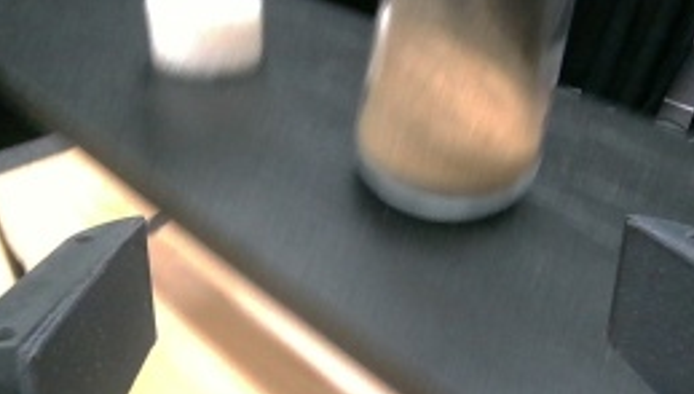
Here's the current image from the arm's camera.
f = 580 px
Where along the depth axis is pixel (604, 81), counting from the camera in centimeters? Just the number. Answer: 212.7
How much farther off is pixel (79, 186) than pixel (221, 379) in centimeters? Just the number. Answer: 13.4
What's the additional depth of pixel (41, 197) compared with pixel (204, 392) in centimeters? Just the number. Answer: 12.5
Which sits further from the lens, pixel (633, 38) or pixel (180, 344)? Answer: pixel (633, 38)
Please determine how far apart pixel (79, 186) and pixel (633, 38) are. In centimeters, please. Just the number. Answer: 205.1
